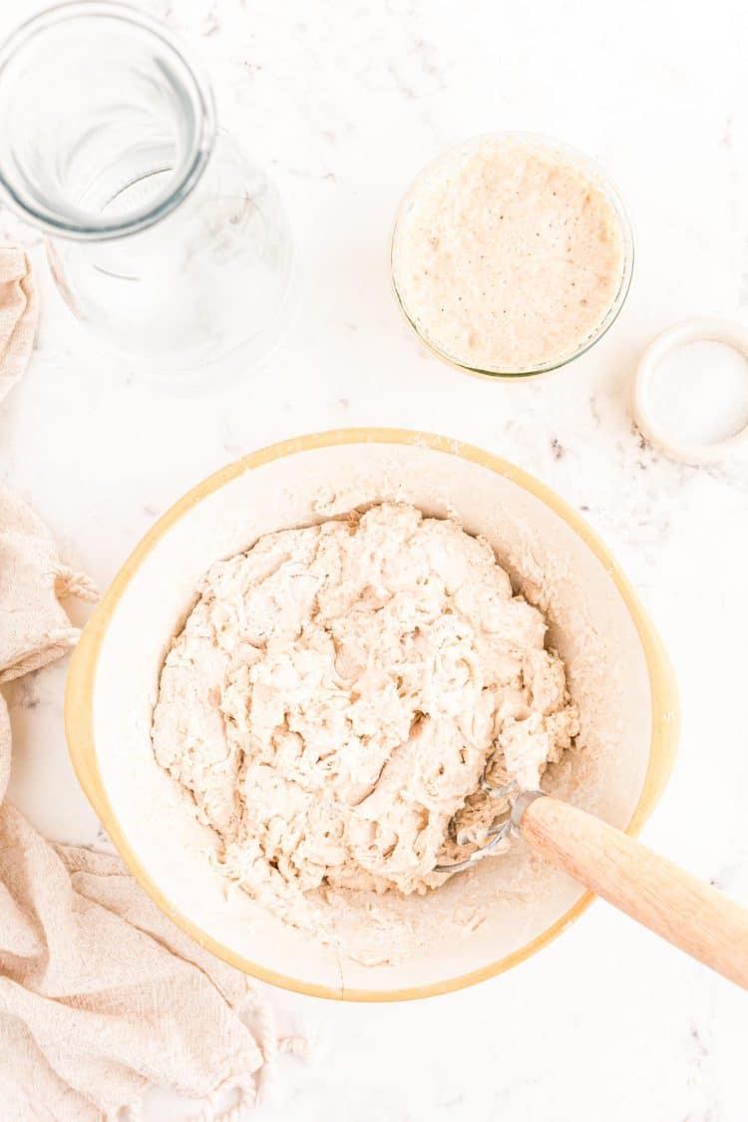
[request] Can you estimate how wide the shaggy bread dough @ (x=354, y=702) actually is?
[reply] 164 mm
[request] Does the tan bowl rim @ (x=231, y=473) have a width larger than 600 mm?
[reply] no
